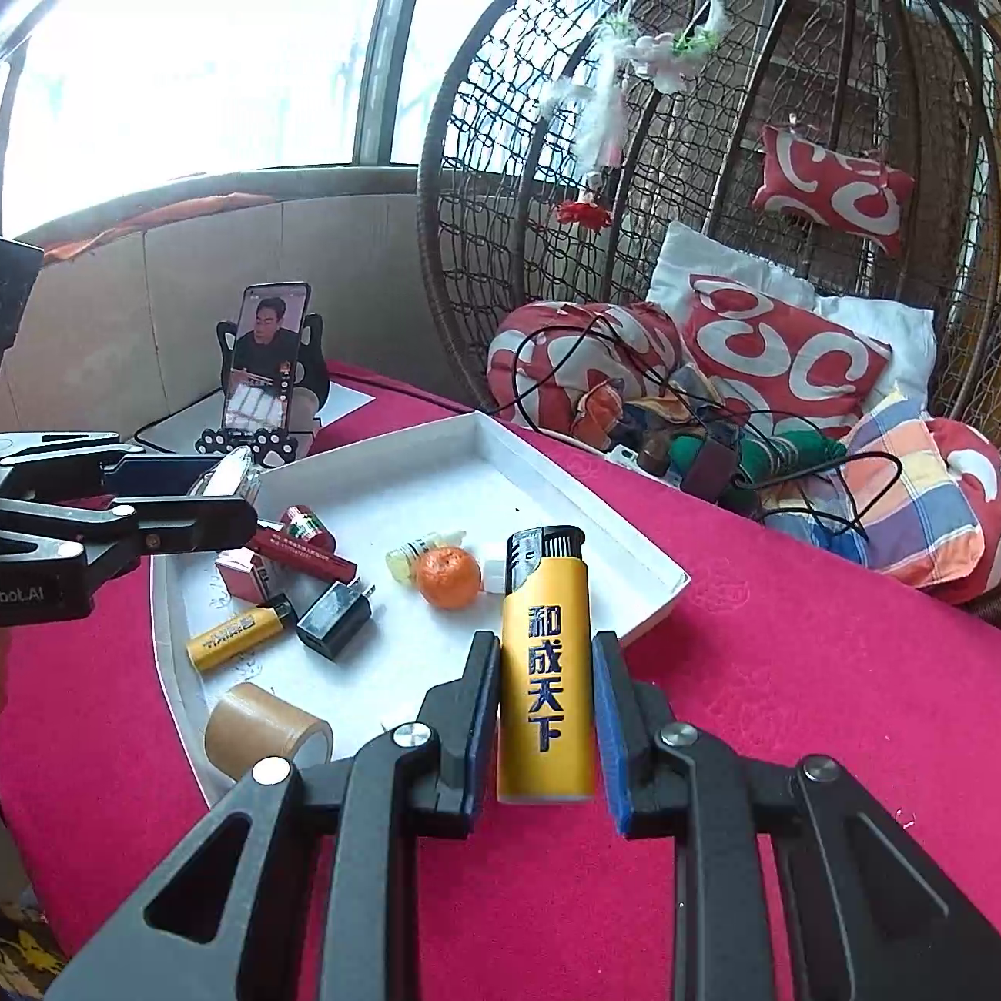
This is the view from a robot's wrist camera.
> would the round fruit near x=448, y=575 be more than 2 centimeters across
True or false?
True.
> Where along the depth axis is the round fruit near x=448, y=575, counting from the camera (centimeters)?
28.5
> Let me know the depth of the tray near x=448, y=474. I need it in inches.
16.2
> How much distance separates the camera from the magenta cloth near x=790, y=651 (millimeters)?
299
